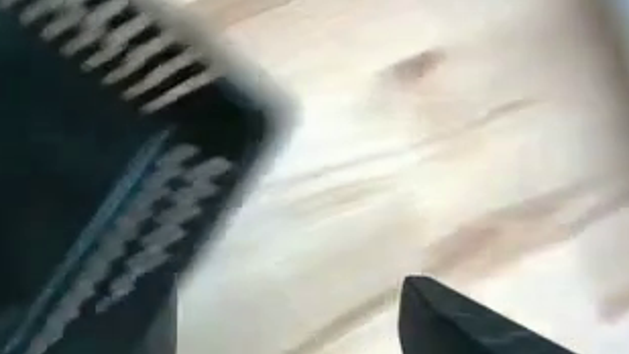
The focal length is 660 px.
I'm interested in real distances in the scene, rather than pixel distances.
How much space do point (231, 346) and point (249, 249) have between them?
1.34 inches

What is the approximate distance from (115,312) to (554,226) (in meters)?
0.220

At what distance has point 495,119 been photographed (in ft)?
0.842

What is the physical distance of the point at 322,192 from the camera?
23.1cm

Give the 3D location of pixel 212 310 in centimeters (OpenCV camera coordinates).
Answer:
(-3.5, 4.5, 21.8)

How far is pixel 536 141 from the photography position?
265mm

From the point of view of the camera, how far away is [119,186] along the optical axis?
0.624ft

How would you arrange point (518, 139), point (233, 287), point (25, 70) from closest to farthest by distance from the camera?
point (25, 70) → point (233, 287) → point (518, 139)

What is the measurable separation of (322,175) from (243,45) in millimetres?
52

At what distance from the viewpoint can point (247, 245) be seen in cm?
22.1

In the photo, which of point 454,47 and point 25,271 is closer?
point 25,271

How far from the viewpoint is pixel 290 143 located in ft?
0.739

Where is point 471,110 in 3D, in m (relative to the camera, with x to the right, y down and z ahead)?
(0.057, -0.024, 0.252)

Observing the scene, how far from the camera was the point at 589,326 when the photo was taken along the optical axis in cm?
28.2

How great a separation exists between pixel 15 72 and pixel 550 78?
195 millimetres

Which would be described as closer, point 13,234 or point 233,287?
point 13,234

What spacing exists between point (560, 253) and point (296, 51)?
0.135m

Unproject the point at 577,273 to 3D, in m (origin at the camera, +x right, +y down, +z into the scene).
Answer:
(0.104, 0.039, 0.277)

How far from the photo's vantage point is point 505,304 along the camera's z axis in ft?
0.869

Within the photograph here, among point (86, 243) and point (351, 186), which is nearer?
point (86, 243)

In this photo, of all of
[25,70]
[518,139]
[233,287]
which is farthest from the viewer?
[518,139]

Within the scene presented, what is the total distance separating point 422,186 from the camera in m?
0.246

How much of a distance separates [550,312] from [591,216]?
4.2cm
